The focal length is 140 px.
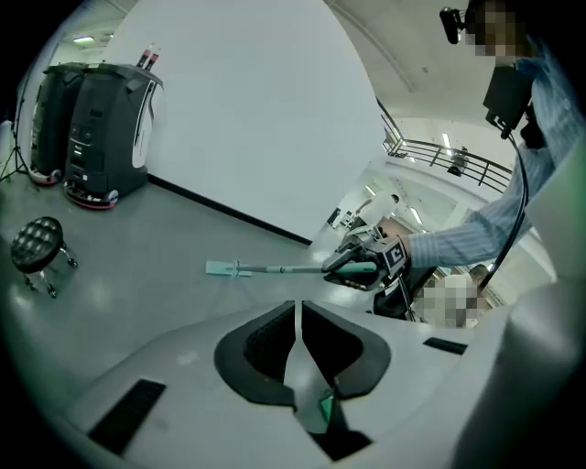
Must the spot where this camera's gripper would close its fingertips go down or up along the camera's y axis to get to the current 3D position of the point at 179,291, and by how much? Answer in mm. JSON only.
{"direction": "down", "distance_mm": 289}

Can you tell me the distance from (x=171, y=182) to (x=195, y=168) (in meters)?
0.346

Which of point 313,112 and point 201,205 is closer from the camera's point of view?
point 313,112

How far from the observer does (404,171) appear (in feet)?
9.244

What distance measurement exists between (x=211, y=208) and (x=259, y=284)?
109.0 centimetres

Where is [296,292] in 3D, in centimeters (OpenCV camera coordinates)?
(-0.3, 54.2, 120.3)

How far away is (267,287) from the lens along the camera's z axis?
107.8cm

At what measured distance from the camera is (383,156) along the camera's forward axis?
10.594 ft

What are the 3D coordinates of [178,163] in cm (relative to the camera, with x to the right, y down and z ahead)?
(-124.9, -73.9, 110.1)

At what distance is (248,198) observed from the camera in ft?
5.078

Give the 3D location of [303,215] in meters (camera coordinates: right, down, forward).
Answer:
(0.098, -0.247, 1.907)

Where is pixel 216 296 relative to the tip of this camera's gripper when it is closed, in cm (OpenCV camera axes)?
(-51.9, 35.0, 65.7)

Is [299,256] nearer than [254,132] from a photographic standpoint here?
No

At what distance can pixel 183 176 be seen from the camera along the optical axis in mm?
1191

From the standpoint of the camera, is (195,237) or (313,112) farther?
(313,112)

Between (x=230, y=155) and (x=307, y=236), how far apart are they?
1515 millimetres

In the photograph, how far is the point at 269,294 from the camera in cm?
102.8

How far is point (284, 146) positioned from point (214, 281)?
142.7 cm

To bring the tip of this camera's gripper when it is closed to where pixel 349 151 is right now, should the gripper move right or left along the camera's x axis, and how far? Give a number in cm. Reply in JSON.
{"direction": "right", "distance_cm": 66.7}

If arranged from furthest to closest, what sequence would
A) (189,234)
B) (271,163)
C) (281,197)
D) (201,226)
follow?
(281,197) → (271,163) → (201,226) → (189,234)

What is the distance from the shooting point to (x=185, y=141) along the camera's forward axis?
1011 millimetres

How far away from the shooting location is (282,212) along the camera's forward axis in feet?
5.839

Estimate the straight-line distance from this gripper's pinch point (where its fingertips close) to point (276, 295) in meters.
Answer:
1.064

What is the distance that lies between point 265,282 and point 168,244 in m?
0.813

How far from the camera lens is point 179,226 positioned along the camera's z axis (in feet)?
3.252

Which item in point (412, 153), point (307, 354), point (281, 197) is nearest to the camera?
point (307, 354)

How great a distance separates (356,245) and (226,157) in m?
1.505
